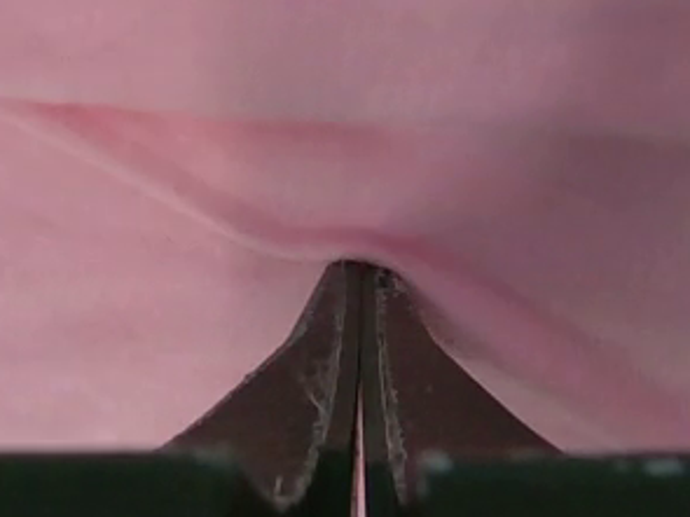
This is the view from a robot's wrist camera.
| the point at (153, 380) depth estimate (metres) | 0.159 |
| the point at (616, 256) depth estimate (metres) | 0.133 |
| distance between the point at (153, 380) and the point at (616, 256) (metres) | 0.080 |
